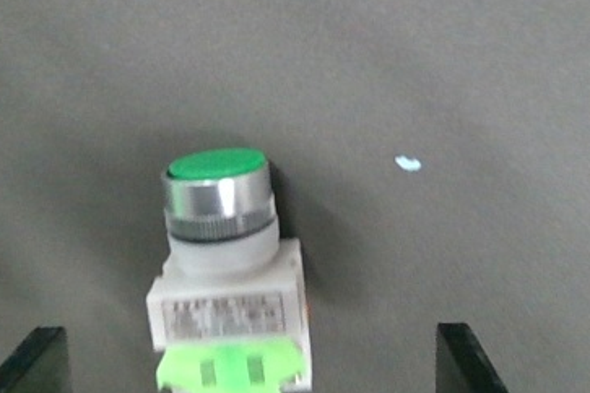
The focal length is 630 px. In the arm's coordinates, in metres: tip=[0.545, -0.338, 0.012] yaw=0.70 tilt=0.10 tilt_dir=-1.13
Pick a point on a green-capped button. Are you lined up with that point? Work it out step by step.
Green-capped button: at (225, 283)
Where the gripper would land: (254, 366)
Error right in the image ≈ -0.005 m
Error up in the image ≈ 0.028 m
Image right, in the arm's axes = (cos(yaw), sin(yaw)) = (cos(0.70), sin(0.70)) = (0.765, 0.644)
Image up, in the arm's axes = (-sin(yaw), cos(yaw)) = (-0.644, 0.765)
Move = error right · image right + error up · image up = -0.005 · (0.765, 0.644) + 0.028 · (-0.644, 0.765) = (-0.022, 0.018) m
Goal = tip + move = (0.545, -0.338) + (-0.022, 0.018) = (0.523, -0.320) m
Length of the move = √((-0.022)² + 0.018²) = 0.028 m
Lined up (within 0.02 m)? 0.028 ≥ 0.02, so no
